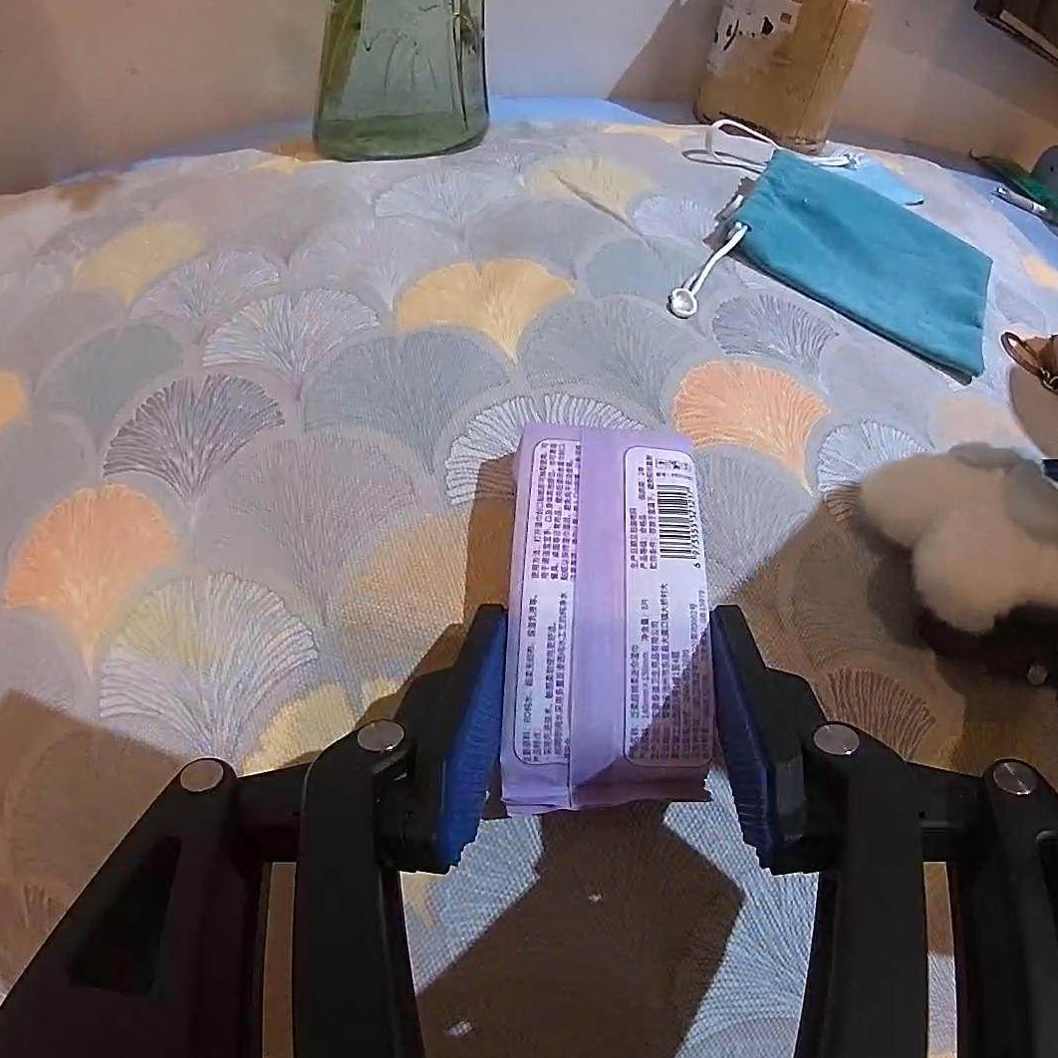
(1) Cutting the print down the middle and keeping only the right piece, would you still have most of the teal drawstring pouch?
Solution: yes
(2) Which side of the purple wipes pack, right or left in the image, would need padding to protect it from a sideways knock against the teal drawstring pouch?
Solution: right
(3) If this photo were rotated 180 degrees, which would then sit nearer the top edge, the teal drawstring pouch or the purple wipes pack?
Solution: the purple wipes pack
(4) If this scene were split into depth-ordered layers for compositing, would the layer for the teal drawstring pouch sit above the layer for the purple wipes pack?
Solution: no
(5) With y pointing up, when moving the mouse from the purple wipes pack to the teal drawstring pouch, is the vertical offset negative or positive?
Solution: positive
